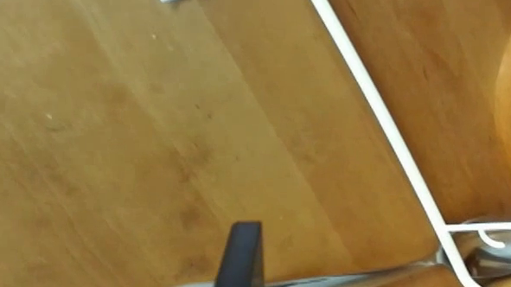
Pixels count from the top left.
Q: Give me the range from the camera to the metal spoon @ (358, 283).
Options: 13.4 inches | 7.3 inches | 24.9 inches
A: 13.4 inches
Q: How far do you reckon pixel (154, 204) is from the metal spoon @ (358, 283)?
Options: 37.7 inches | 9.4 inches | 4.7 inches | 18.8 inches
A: 4.7 inches
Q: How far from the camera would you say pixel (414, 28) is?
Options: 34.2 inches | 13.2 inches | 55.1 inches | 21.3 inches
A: 13.2 inches
